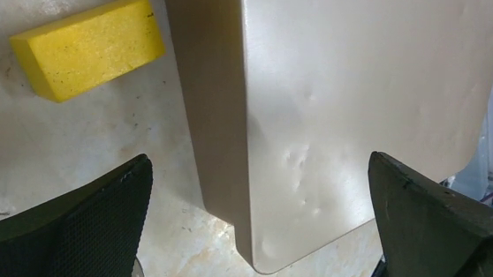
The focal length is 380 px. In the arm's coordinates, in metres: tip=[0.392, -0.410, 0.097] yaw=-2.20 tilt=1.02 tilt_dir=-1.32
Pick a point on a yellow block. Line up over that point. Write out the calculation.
Yellow block: at (73, 53)
Spot straight below the gripper: (158, 134)
Error right in the picture ≈ -0.051 m
Error up in the picture ≈ 0.042 m
Picture right, in the arm's axes = (cos(yaw), sin(yaw)) = (cos(-2.20), sin(-2.20)) = (-0.589, -0.808)
Picture up, in the arm's axes = (-sin(yaw), cos(yaw)) = (0.808, -0.589)
Move = error right × picture right + error up × picture up = -0.051 × (-0.589, -0.808) + 0.042 × (0.808, -0.589) = (0.064, 0.016) m
Target = tip + move = (0.392, -0.410) + (0.064, 0.016) = (0.456, -0.394) m
Length of the move = √(0.064² + 0.016²) = 0.066 m
Lined up already (within 0.02 m)? 0.066 ≥ 0.02, so no
